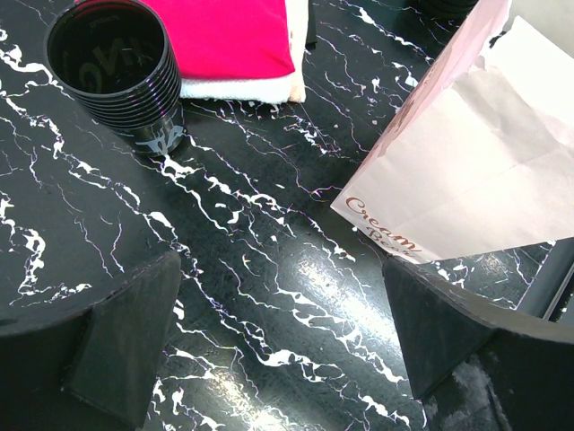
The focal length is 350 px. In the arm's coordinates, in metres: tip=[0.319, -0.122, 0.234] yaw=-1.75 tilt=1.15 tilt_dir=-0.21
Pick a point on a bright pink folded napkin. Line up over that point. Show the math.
Bright pink folded napkin: at (229, 37)
Where the gripper would land: (266, 297)
Gap right in the image ≈ -0.050 m
Gap up in the image ≈ 0.263 m
Image right, in the arm's axes = (cos(yaw), sin(yaw)) = (cos(-1.75), sin(-1.75)) = (-0.178, -0.984)
Image up, in the arm's axes = (-sin(yaw), cos(yaw)) = (0.984, -0.178)
Move = gap right × image right + gap up × image up = -0.050 × (-0.178, -0.984) + 0.263 × (0.984, -0.178) = (0.268, 0.002) m
New position = tip + move = (0.319, -0.122) + (0.268, 0.002) = (0.587, -0.120) m
Length of the move = √(0.268² + 0.002²) = 0.268 m
Lined up already (within 0.02 m)? 0.268 ≥ 0.02, so no
